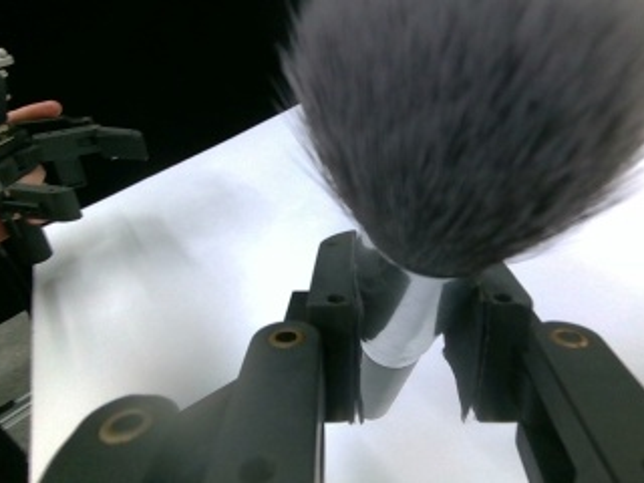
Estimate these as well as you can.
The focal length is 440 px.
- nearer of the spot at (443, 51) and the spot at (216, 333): The spot at (443, 51)
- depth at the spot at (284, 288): 12.4 in
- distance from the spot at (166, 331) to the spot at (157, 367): 1.2 in
